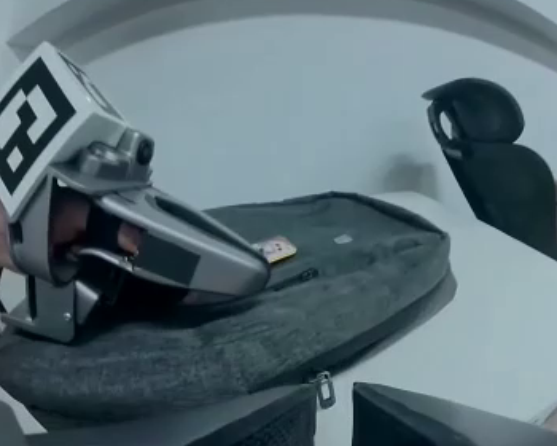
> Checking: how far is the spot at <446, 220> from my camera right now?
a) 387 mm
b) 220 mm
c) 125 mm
a
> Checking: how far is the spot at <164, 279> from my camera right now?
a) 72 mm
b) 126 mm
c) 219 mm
b
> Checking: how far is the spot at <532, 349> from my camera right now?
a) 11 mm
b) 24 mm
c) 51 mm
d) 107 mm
d
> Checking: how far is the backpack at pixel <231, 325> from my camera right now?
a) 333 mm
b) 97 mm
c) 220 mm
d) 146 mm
d
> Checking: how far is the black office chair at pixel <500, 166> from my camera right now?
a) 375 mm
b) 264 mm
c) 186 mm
a
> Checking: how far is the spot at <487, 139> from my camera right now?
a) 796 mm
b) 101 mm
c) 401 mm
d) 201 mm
c
